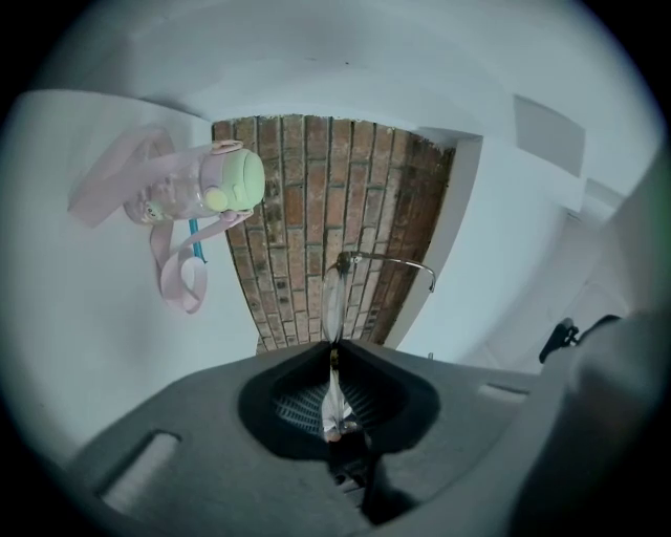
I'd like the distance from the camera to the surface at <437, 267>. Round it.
Looks like 20 inches.
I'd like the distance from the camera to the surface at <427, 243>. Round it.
Looks like 24 inches.
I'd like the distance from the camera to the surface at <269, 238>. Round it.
Looks like 18 inches.
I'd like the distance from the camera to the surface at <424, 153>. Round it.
Looks like 16 inches.
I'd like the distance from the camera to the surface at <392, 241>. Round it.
Looks like 22 inches.
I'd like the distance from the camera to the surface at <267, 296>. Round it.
Looks like 23 inches.
